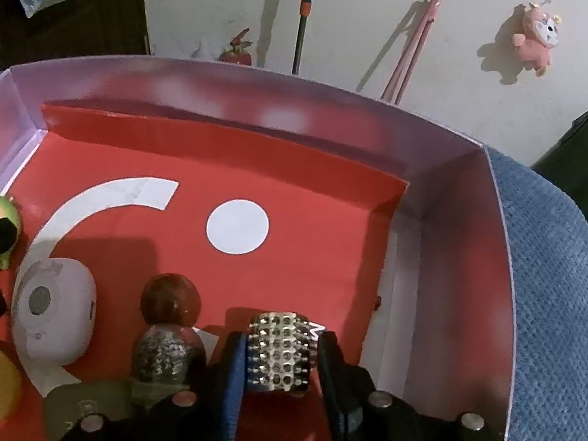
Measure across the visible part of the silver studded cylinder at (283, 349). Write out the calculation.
Real size ≈ 2.9 cm
Endpoints: (281, 392), (285, 312)
Size in the image = √((285 − 281)² + (392 − 312)²) = 80 px
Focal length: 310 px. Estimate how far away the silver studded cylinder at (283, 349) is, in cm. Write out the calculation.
Distance from the camera = focal length × real size / size in the image = 310 × 2.9 / 80 = 11.2 cm
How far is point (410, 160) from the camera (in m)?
0.138
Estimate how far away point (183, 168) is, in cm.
17.1
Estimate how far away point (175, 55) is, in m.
1.092
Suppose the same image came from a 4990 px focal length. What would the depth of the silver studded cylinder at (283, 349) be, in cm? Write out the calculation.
Distance from the camera = focal length × real size / size in the image = 4990 × 2.9 / 80 = 180.9 cm
